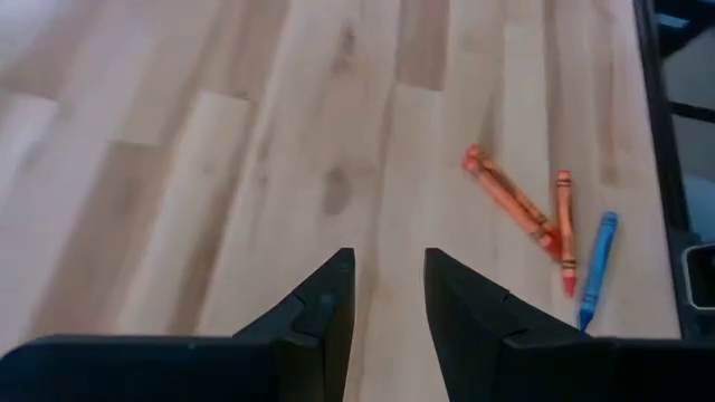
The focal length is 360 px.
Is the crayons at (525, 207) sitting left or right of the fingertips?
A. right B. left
A.

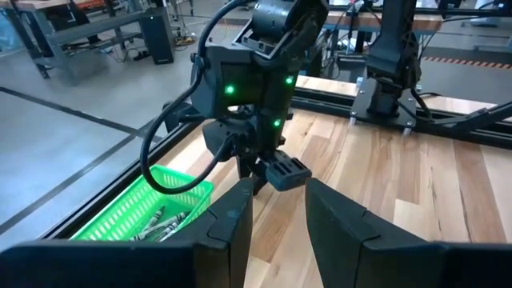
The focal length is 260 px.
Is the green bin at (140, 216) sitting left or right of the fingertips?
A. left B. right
A.

